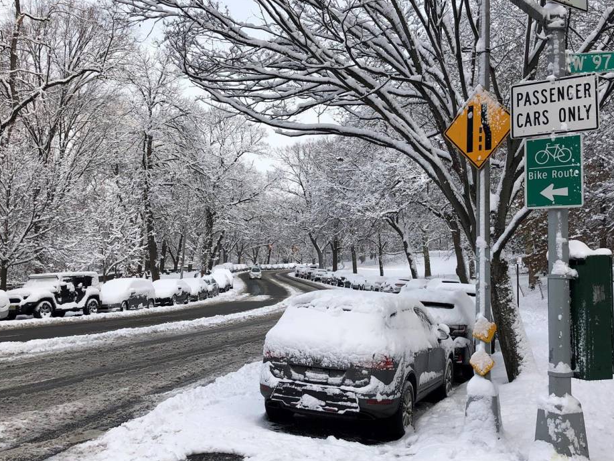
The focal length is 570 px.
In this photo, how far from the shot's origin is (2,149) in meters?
26.5

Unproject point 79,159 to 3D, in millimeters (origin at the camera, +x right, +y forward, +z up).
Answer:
(-12876, 33123, 4073)

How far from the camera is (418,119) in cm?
2017

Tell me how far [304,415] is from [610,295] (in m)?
4.13

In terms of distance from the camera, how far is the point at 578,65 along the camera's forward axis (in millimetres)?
5945

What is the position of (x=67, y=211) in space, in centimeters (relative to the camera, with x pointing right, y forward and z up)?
(-1225, 3019, 101)

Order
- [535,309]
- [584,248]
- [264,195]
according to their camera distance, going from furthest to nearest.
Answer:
[264,195] → [535,309] → [584,248]

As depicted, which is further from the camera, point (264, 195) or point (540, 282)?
point (264, 195)

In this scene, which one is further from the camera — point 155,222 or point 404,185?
point 155,222

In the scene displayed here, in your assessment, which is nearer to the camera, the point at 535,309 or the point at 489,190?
the point at 489,190

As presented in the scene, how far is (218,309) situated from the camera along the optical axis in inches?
1104

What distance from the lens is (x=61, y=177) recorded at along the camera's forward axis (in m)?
27.9

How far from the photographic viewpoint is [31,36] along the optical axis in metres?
31.0

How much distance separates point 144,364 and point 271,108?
5.91m

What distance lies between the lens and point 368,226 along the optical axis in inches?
1661

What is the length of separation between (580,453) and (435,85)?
7.28 m

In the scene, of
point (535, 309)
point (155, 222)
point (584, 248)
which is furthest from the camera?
point (155, 222)

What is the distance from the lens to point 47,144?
103 ft

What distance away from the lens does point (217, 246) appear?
5496 cm

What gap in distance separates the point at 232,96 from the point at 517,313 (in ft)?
22.4

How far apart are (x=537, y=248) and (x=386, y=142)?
62.0ft

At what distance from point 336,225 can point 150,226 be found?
1905 centimetres

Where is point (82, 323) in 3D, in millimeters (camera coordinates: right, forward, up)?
(-7713, 20432, -3197)
